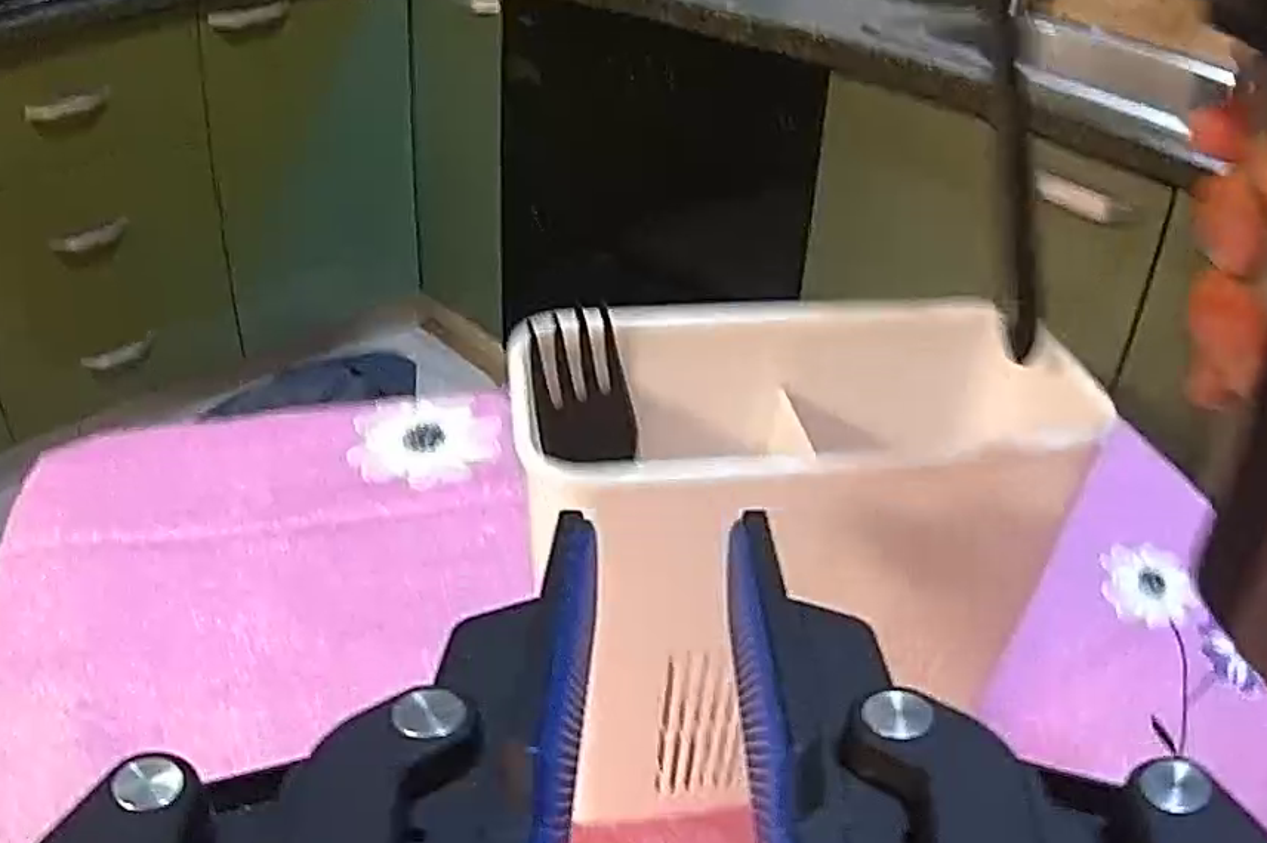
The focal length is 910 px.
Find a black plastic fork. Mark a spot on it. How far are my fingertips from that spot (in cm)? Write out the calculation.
Where the fingertips would meet: pixel (657, 557), depth ≈ 13.1 cm
Black plastic fork: pixel (580, 398), depth ≈ 23.2 cm
Forward = object depth − fingertip depth = 23.2 − 13.1 = 10.1 cm
Right of the fingertips ≈ -2.0 cm
Down from the fingertips ≈ -1.5 cm
Distance = √(forward² + right² + down²) = √(10.1² + (-2.0)² + (-1.5)²) = 10.4 cm
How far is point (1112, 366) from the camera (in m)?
0.83
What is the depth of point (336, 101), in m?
1.51
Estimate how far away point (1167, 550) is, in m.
0.38
